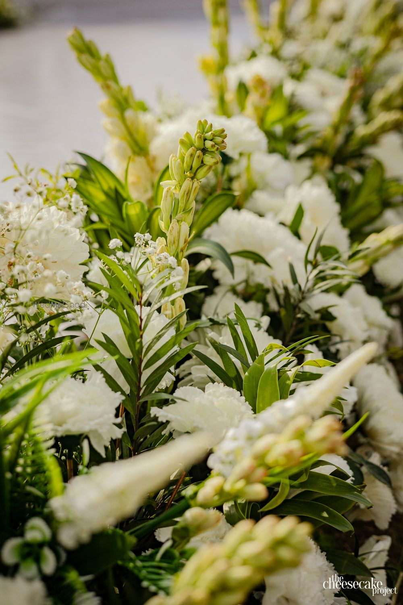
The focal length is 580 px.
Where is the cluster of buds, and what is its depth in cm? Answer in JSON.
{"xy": [185, 195], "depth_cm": 46.8}
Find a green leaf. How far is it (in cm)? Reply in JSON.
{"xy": [331, 487], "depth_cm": 45.5}
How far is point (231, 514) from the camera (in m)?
0.440
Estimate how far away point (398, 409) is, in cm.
66.1
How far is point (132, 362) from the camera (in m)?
0.450
